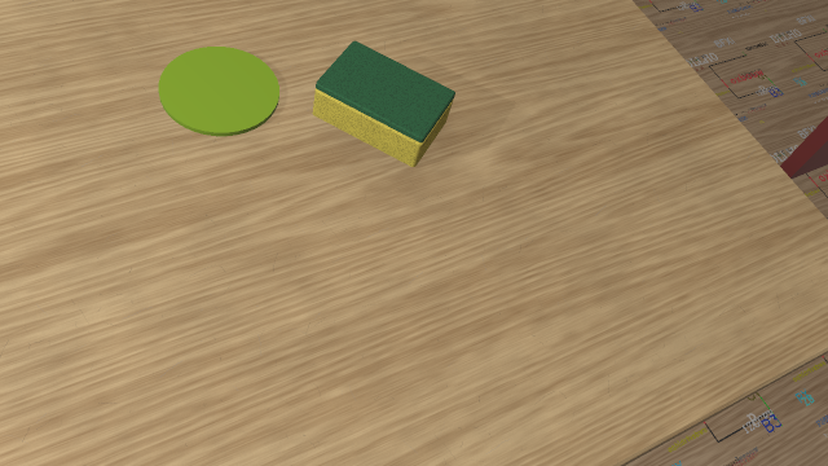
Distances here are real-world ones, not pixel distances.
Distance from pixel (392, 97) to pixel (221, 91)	5 in
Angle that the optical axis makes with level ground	55 degrees
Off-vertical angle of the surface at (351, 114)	1 degree
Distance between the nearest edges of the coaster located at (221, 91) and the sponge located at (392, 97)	1 in
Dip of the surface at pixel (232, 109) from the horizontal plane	0 degrees
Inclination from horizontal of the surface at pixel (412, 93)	0 degrees
